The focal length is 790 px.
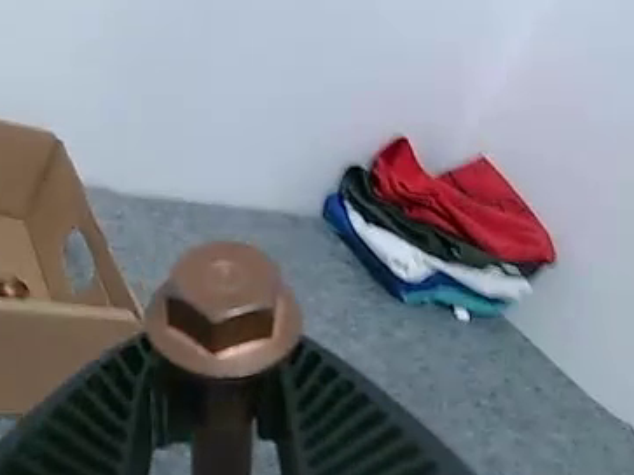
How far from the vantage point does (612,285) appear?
0.71 meters

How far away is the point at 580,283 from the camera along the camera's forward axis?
733 mm

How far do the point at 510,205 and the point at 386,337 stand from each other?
22.7cm

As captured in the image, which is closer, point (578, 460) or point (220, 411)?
point (220, 411)

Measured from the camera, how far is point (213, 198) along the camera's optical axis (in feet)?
2.36

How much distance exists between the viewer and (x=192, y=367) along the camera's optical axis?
0.11m

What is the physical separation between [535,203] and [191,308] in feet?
2.27

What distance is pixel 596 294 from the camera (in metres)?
0.72

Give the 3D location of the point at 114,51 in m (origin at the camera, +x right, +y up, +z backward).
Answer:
(-0.149, 0.137, -0.571)

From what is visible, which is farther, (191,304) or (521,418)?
(521,418)

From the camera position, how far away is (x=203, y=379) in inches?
4.43

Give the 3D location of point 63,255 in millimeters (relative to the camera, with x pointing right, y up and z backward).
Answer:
(-147, -11, -453)

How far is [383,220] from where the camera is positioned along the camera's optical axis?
0.69 meters

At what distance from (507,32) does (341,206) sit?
239mm

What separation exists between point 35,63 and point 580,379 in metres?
0.53

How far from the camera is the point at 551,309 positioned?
75.0 cm

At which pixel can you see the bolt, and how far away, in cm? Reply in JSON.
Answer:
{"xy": [222, 311], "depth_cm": 11.0}

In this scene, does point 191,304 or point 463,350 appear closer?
point 191,304
